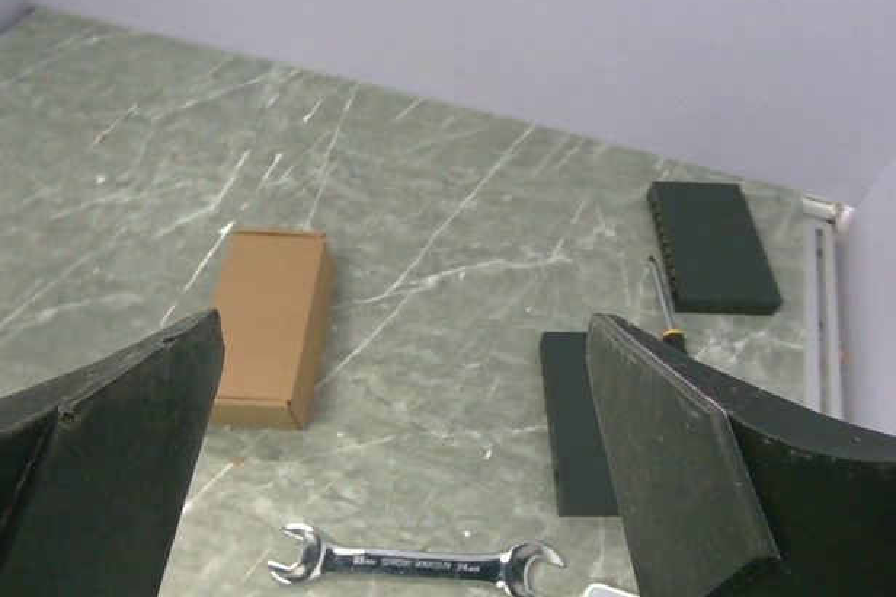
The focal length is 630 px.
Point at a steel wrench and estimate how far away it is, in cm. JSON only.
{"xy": [498, 568], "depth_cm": 48.3}
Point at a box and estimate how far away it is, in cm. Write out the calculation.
Pixel: (275, 283)
Edge pixels: (264, 427), (277, 230)
Apparent span = √((277 - 264)² + (427 - 230)²) = 197 px
Actual span ≈ 18.8 cm
Distance from the camera = focal length · actual span / apparent span = 630 · 18.8 / 197 = 60.1 cm
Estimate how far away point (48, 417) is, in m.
0.082
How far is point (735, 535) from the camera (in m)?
0.077
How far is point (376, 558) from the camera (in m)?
0.484
